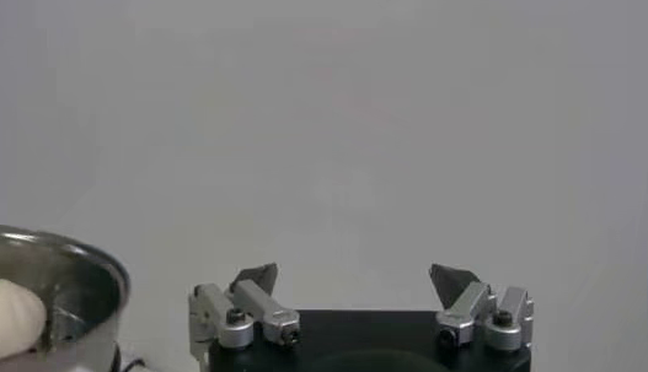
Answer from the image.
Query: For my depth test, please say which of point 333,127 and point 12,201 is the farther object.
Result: point 12,201
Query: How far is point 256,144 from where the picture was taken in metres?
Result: 0.515
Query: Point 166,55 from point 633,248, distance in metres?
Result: 0.598
